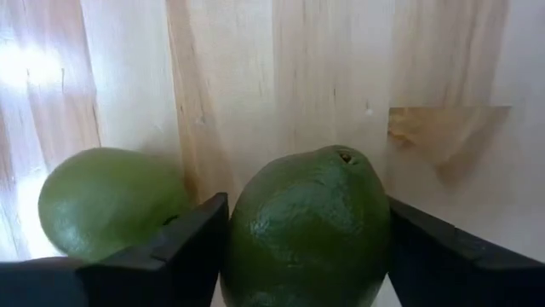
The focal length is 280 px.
* **more distant: point (515,128) or the green fruit at (308,229):** point (515,128)
* **point (171,292) z distance from camera:** 6 centimeters
* **real distance the green fruit at (308,229) to point (524,24):** 10 centimeters
* **point (285,271)/point (102,88) closer to camera:** point (285,271)
* **depth of point (242,145):** 12 centimeters
* **point-to-point distance point (285,271)–point (171,292):** 3 centimeters
